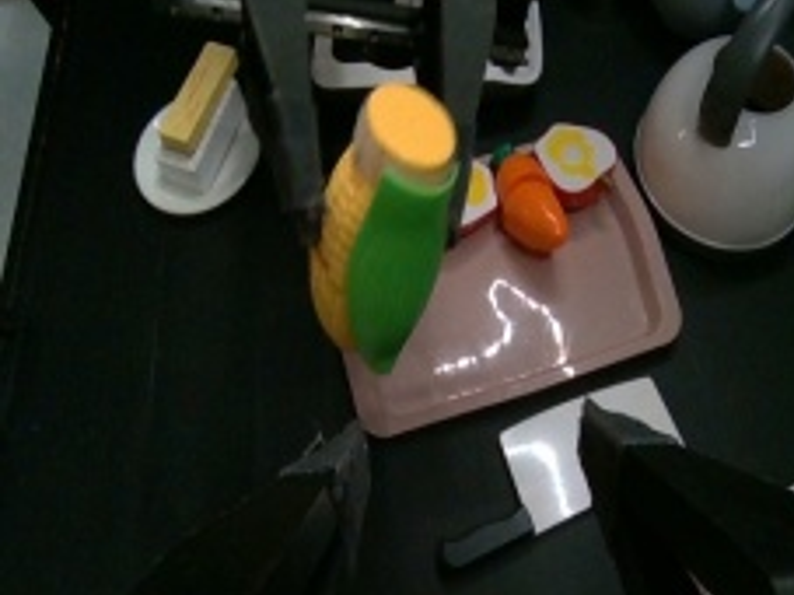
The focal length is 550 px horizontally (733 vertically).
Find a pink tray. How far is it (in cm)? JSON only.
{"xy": [578, 351], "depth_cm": 33.9}
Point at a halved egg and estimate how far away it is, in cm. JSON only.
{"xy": [571, 162], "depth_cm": 36.5}
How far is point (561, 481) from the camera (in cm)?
30.9
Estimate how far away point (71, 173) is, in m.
0.418
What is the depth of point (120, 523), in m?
0.311
